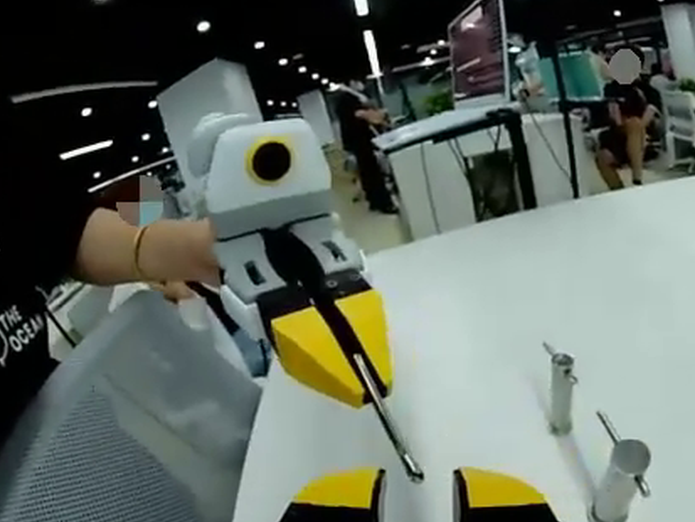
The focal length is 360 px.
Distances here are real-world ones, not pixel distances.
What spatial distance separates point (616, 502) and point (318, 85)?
5780mm

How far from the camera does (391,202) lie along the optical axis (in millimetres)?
3574

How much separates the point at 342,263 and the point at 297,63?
5.740m

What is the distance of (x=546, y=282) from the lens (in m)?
0.344

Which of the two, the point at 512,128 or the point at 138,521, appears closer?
the point at 138,521

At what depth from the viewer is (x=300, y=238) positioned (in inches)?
7.98

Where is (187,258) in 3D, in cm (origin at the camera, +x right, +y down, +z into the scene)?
(-13.2, -0.6, 27.4)

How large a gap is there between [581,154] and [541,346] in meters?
1.980

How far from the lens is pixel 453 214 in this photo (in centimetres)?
197.9

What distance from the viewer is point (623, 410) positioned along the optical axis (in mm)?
172

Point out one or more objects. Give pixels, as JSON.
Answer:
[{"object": "cotter pin", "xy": [386, 416]}]

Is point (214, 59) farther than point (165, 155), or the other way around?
point (165, 155)

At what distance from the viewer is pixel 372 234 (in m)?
3.083

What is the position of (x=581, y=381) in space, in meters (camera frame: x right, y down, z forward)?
(0.171, 0.085, 0.211)

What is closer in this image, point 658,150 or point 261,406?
point 261,406

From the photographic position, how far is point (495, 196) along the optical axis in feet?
6.898

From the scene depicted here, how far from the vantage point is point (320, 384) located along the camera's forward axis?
0.133 meters

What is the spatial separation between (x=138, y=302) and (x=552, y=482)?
374mm
